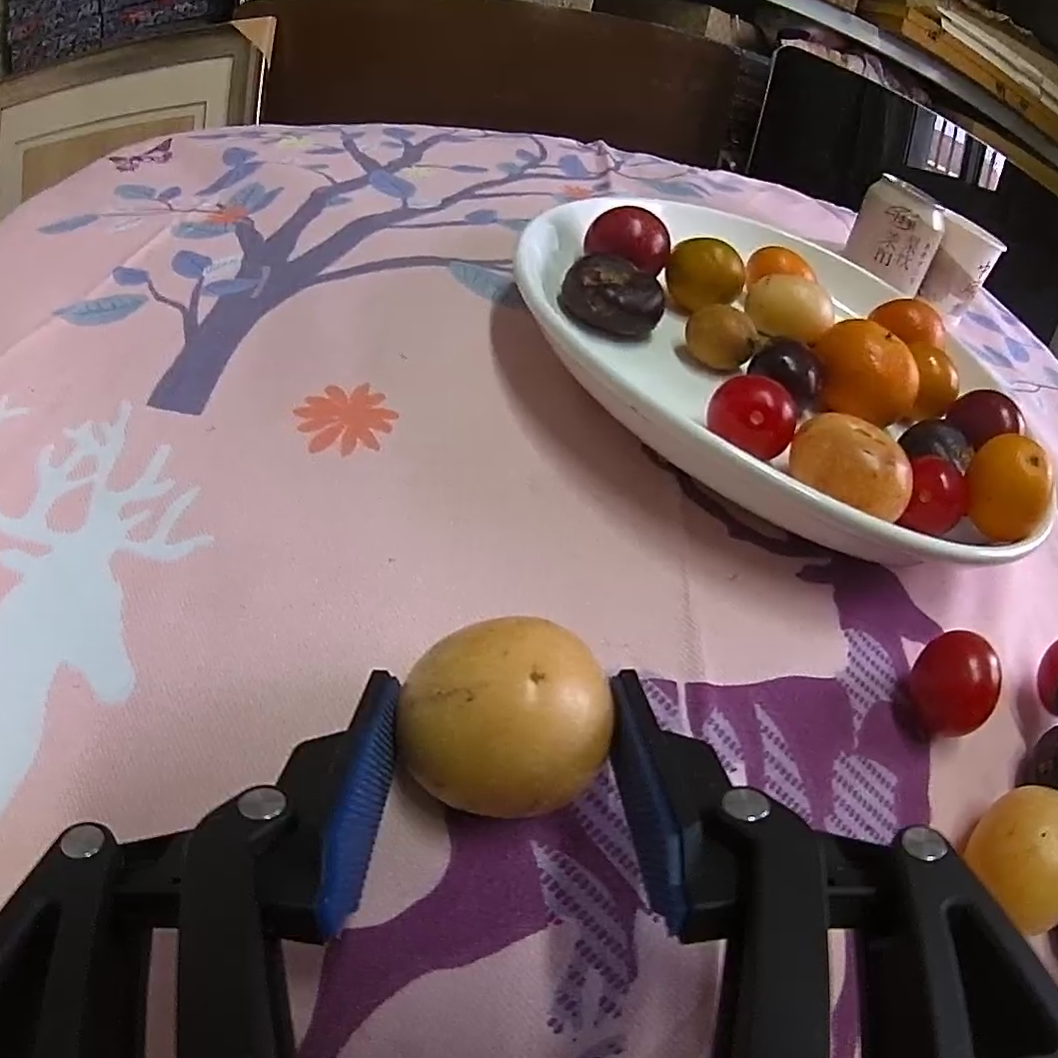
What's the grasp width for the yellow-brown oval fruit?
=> 3.8 cm
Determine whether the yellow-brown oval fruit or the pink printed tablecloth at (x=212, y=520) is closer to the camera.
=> the yellow-brown oval fruit
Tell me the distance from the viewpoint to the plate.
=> 16.3 cm
